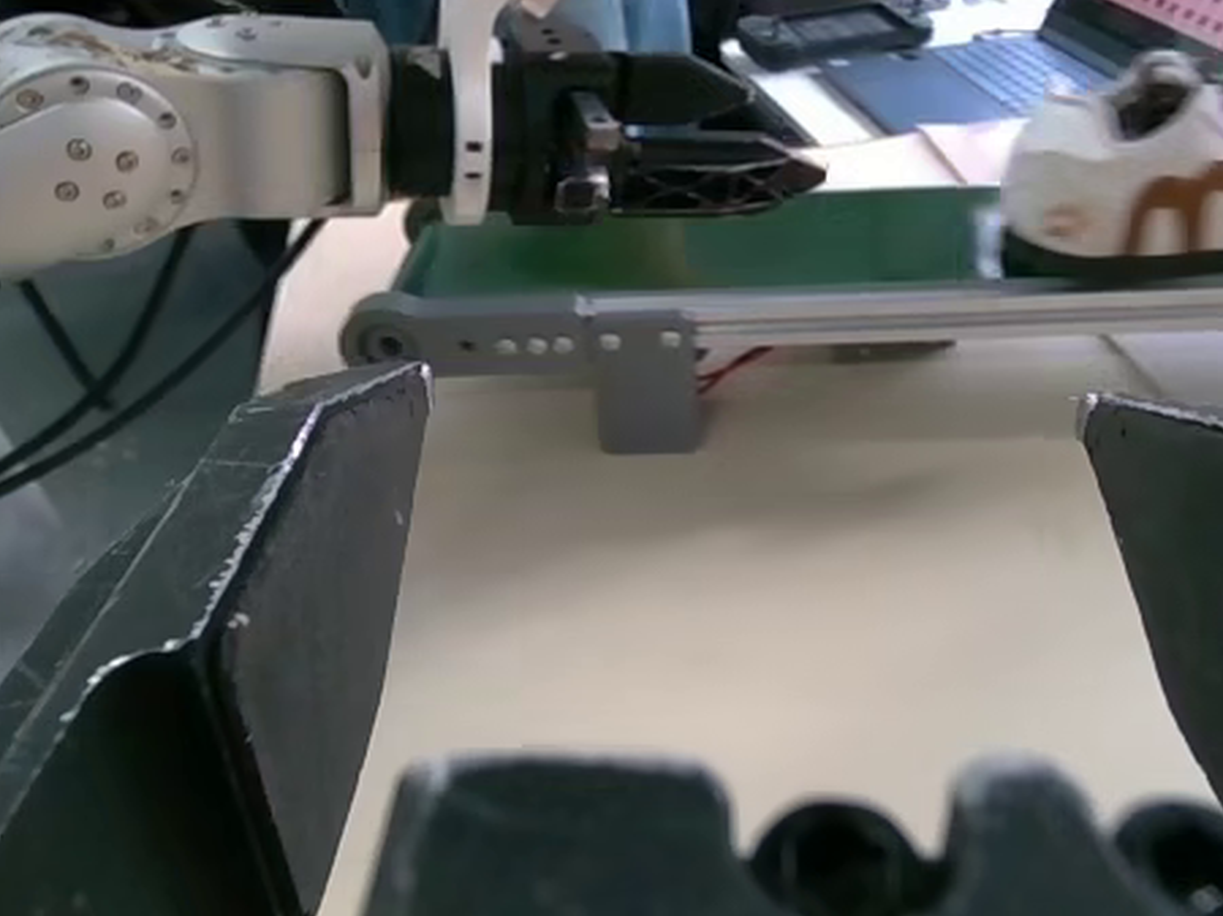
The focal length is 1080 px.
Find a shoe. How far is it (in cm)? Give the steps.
Pixel: (1159, 178)
Edges: (1190, 64), (1206, 273)
Apparent span = √((1206 − 1190)² + (273 − 64)²) = 210 px
Real span ≈ 7.1 cm
Distance from the camera = focal length × real span / apparent span = 1080 × 7.1 / 210 = 36.5 cm
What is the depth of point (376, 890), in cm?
4.4
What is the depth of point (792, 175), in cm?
37.4
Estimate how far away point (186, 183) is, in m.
0.29
